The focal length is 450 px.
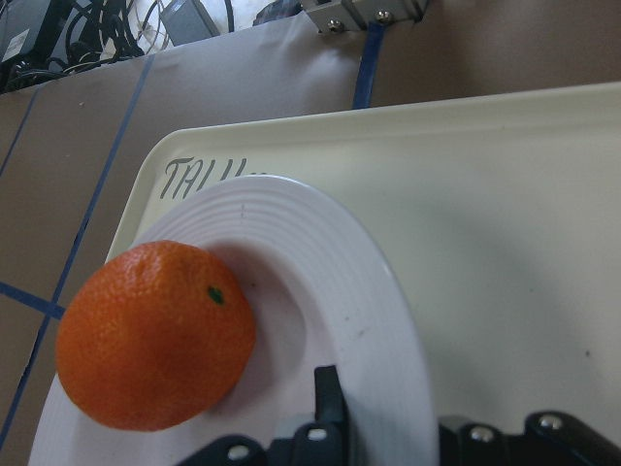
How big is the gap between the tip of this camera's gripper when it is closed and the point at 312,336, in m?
0.025

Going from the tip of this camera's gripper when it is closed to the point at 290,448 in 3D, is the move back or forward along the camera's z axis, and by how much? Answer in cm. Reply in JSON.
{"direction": "back", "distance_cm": 5.3}

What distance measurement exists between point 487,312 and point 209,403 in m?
0.113

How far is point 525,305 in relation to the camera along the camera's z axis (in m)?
0.164

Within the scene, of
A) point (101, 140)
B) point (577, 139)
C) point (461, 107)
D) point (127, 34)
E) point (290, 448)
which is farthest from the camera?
point (127, 34)

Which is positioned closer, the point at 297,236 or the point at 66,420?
the point at 297,236

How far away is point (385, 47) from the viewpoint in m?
0.247

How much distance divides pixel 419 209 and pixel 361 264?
0.078 m

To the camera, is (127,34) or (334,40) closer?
(334,40)

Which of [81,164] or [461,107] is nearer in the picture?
[461,107]

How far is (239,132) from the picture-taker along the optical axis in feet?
0.935

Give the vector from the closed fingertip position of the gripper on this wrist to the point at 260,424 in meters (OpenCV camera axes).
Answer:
(-0.032, 0.015, 0.014)

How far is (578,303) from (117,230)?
11.21 inches

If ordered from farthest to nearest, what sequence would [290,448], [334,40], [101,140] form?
[101,140], [334,40], [290,448]

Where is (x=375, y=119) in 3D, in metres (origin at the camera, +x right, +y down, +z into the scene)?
(0.030, -0.056, 0.227)

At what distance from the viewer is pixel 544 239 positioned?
0.168 metres

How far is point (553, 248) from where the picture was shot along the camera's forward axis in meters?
0.165

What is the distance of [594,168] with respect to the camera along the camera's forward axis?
0.166 metres

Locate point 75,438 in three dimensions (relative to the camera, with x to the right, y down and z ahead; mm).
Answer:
(-112, 96, 206)

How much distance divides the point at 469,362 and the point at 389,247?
6.0 cm

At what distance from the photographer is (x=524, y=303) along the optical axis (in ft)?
0.540

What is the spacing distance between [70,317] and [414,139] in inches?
6.54

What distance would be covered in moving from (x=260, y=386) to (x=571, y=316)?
117mm

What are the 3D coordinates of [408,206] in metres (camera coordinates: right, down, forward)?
(0.042, -0.011, 0.205)

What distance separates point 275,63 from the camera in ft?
0.985

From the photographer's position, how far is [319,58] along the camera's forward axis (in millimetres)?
276

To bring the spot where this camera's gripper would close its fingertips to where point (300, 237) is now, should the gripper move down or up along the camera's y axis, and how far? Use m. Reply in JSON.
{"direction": "up", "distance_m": 0.058}
